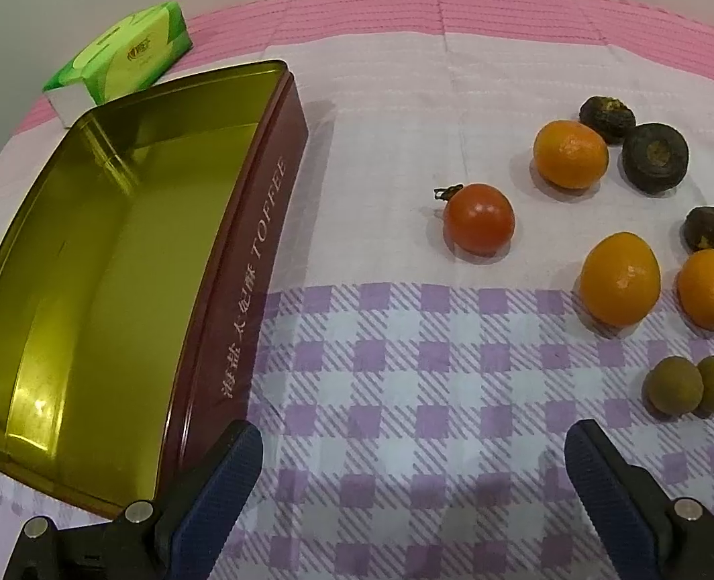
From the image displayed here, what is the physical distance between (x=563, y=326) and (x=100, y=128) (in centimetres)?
32.4

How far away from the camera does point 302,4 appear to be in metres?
0.370

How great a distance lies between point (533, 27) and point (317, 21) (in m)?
0.201

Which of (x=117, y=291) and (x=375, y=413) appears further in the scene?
(x=117, y=291)

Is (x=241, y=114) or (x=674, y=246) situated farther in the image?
(x=241, y=114)

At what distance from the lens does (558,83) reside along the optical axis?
244mm

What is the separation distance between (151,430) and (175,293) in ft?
0.229

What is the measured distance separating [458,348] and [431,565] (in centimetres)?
8.5

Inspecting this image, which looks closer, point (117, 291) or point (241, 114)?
point (117, 291)

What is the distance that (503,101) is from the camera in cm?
23.8

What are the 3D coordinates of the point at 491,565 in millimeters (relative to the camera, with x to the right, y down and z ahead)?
(45, 98, 118)

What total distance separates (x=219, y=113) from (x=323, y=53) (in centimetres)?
11.0

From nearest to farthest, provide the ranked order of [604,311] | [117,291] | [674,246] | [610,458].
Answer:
[610,458]
[604,311]
[674,246]
[117,291]

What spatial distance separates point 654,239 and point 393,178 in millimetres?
143

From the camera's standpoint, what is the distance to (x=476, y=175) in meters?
0.207

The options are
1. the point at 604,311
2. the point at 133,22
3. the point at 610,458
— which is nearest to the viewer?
the point at 610,458

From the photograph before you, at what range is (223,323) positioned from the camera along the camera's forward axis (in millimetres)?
146

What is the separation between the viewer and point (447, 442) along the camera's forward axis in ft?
0.469

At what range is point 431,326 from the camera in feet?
0.548

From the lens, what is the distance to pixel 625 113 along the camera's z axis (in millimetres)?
197

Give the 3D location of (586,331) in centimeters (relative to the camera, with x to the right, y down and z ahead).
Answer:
(9.6, 1.7, 15.6)

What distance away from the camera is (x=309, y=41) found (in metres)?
0.316

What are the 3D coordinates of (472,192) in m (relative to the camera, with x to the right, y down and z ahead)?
(0.049, -0.042, 0.170)
